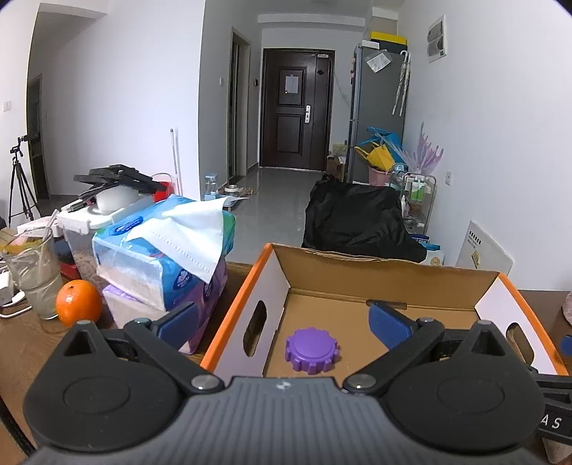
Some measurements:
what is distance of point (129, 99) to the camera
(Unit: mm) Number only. 2146
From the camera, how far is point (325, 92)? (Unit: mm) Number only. 3825
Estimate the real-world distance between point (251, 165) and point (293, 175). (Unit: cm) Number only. 70
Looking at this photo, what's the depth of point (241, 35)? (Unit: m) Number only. 2.73
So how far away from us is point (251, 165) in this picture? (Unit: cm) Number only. 416
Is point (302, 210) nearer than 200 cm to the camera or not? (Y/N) N
